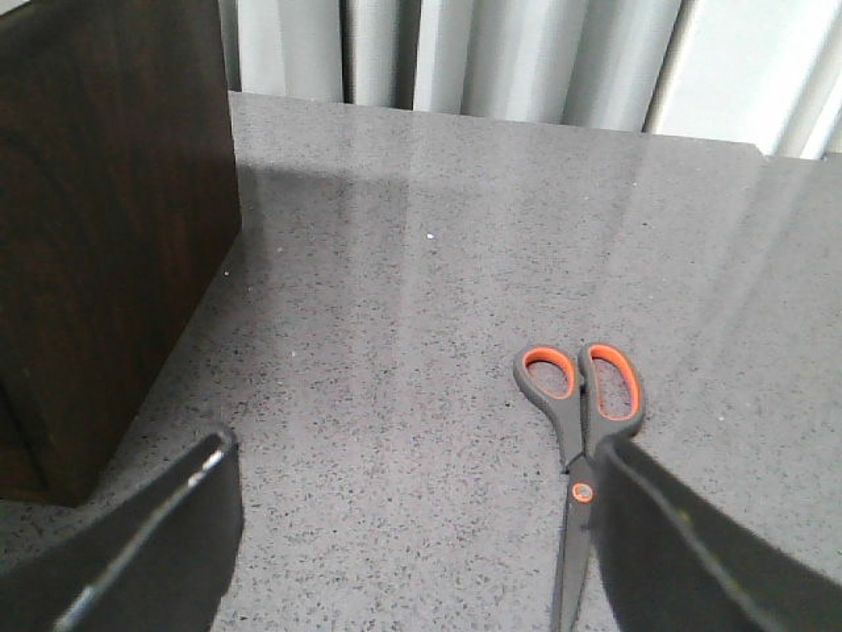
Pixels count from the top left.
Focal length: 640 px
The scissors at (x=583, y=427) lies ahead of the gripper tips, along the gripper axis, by 8.6 inches.
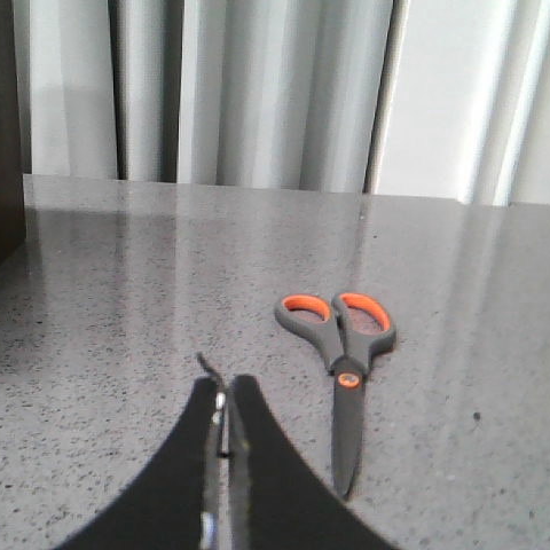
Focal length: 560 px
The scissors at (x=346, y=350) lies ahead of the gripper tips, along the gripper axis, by 7.6 inches.
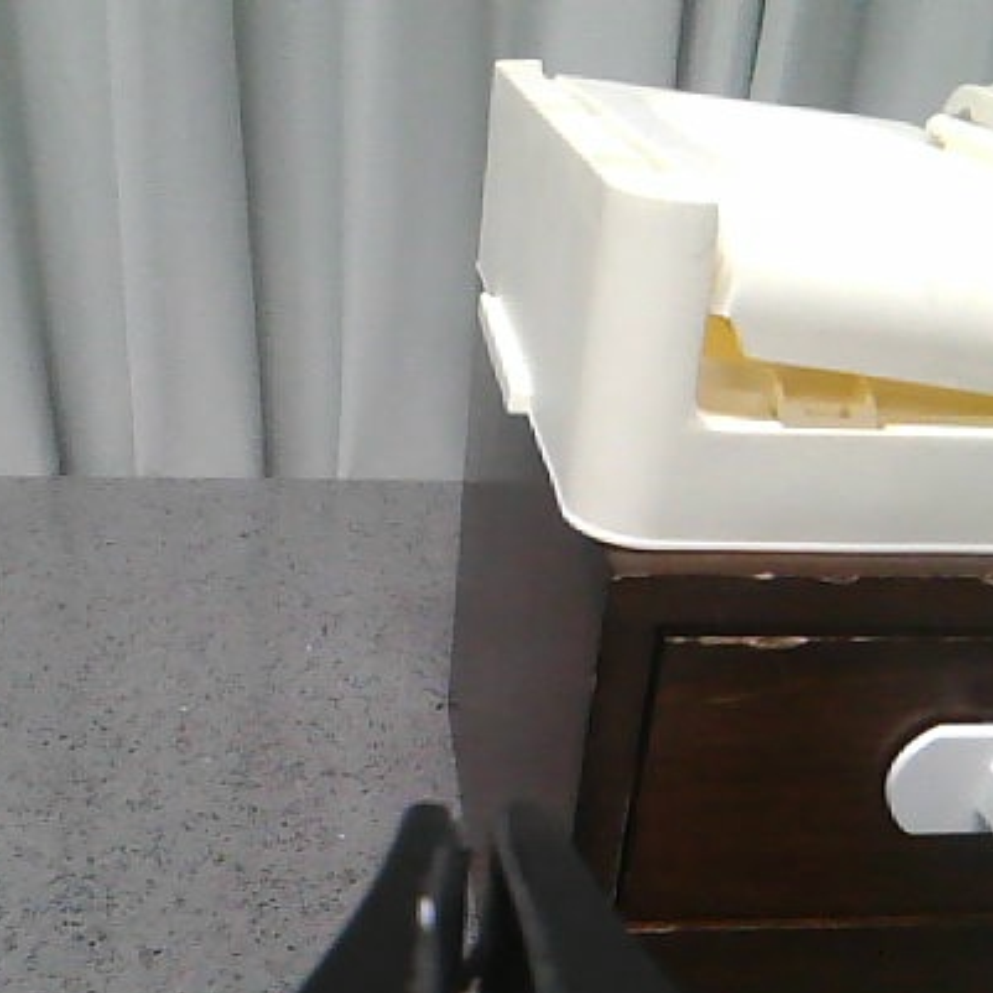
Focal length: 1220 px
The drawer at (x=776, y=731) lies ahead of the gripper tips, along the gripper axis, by 5.4 inches.
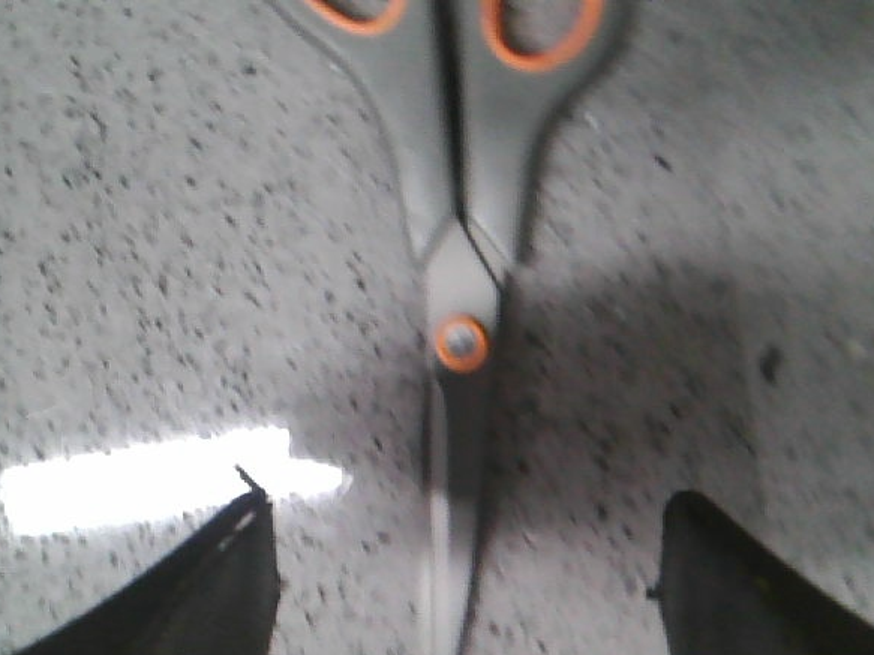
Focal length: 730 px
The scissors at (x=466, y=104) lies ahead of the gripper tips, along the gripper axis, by 2.3 inches.
